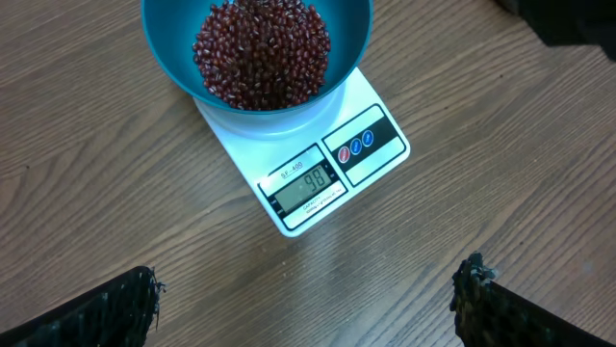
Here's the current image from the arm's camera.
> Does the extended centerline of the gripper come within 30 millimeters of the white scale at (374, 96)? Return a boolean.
False
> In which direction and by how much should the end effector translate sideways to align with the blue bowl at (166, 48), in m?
That's 0.107 meters left.
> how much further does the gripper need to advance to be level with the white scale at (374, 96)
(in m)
Close to 0.238 meters.
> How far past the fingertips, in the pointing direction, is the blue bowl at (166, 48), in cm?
17.9 centimeters or so.
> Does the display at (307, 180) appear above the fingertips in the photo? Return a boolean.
True.
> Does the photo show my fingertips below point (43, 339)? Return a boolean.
False.
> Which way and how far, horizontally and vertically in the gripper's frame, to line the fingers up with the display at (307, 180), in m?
It's 0.001 meters left and 0.063 meters down in the gripper's frame.
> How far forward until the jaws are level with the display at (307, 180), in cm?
Still 19.1 centimeters.
